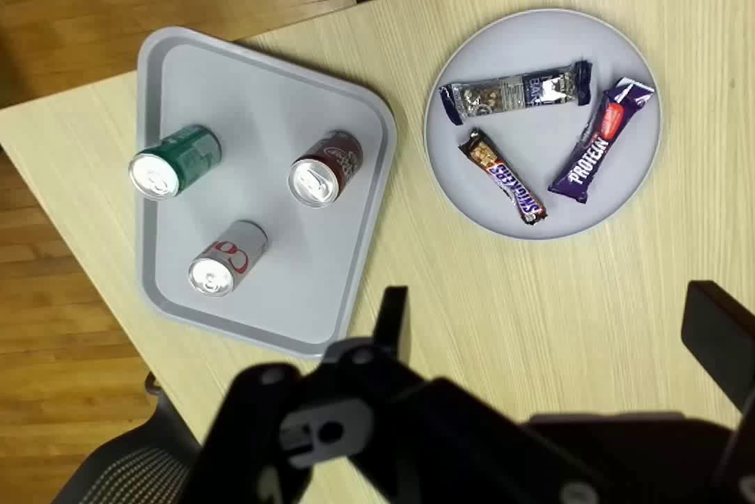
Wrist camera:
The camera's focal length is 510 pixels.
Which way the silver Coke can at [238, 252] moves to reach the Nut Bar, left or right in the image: right.
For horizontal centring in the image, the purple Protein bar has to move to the left.
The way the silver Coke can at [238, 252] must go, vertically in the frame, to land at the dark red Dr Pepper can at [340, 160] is up.
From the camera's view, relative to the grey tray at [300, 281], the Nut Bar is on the right.
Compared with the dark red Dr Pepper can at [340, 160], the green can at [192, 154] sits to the left in the photo.
